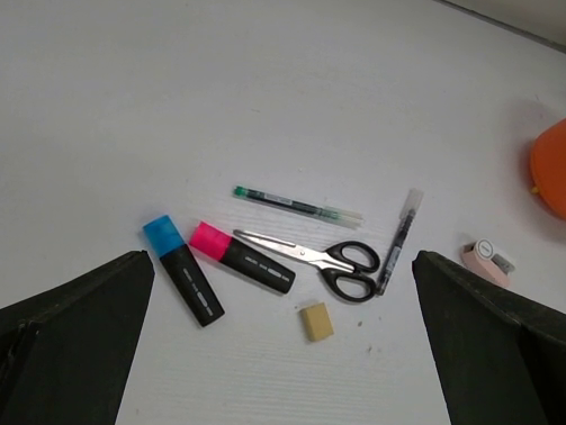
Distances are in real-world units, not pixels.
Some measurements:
Pixel (x=106, y=124) to pixel (x=431, y=236), how far? About 36.9 cm.
What's nearer the camera in this picture, the beige eraser or pixel (x=393, y=202)? The beige eraser.
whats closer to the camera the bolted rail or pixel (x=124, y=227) No bolted rail in view, so I can't say.
Give me the range from the camera to the pinkish sharpener. About 49.2 cm.
What's the range from the camera to the pink-capped marker? About 40.9 cm.
